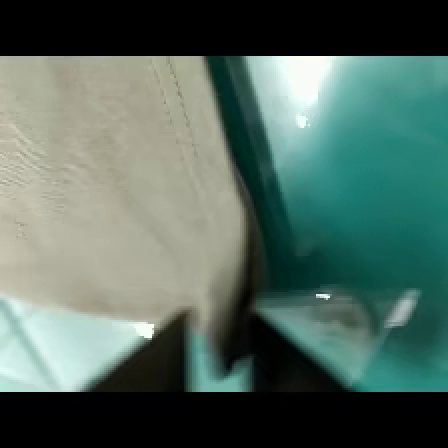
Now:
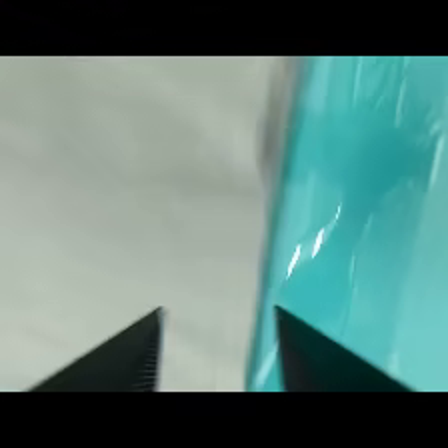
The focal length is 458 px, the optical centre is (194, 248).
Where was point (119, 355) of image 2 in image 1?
on the gripper
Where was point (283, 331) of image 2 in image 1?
on the gripper
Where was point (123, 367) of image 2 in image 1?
on the gripper
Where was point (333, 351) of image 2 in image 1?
on the gripper
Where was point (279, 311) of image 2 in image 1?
on the gripper
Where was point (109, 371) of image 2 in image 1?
on the gripper
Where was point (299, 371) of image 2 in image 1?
on the gripper
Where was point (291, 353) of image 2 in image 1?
on the gripper
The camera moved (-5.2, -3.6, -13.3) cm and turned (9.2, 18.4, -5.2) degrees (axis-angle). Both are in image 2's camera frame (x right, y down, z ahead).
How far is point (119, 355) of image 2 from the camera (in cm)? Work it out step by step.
Match in image 1: it moves with the camera, so can't triangulate
Depth by eye ~ 14.9 cm
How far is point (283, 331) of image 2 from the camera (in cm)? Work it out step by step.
Match in image 1: it moves with the camera, so can't triangulate
Depth by eye ~ 17.5 cm
